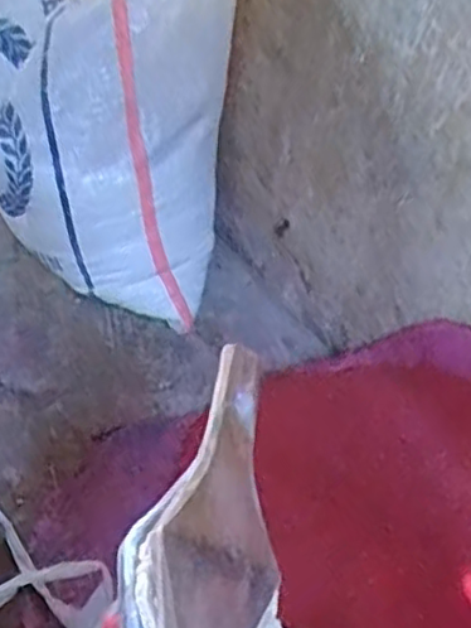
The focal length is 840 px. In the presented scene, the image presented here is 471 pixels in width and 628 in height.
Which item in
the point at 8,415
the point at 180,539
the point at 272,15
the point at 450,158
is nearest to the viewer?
the point at 180,539

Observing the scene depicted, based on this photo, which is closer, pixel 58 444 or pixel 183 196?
pixel 58 444

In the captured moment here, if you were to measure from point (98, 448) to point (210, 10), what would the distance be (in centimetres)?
45.2

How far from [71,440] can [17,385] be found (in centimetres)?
9.4

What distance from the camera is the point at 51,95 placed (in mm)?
832

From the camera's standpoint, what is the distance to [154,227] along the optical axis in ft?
3.073

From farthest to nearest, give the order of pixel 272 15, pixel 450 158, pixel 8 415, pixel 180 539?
pixel 272 15, pixel 8 415, pixel 450 158, pixel 180 539

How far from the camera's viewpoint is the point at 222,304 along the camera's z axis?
3.252 feet

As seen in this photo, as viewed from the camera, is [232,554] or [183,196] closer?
[232,554]

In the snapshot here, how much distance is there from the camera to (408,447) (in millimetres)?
817

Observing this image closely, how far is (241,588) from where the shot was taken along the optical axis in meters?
0.372

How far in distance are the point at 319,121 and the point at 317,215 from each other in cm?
10.1

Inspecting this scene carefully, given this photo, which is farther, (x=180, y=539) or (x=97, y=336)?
(x=97, y=336)

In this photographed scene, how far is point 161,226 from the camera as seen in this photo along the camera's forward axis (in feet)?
3.092

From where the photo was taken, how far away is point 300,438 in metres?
0.867

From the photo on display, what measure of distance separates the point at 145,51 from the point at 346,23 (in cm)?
19.4

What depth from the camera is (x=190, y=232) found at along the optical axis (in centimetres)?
98.1

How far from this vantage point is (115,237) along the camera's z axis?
0.923 meters

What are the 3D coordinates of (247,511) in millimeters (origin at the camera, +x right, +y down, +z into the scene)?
(6, 95, 402)

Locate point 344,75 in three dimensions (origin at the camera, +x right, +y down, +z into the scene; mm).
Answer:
(104, -230, 843)

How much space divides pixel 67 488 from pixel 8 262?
0.334m

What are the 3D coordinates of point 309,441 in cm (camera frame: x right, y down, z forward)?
(7.4, 13.1, 86.1)

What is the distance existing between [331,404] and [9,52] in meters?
0.501
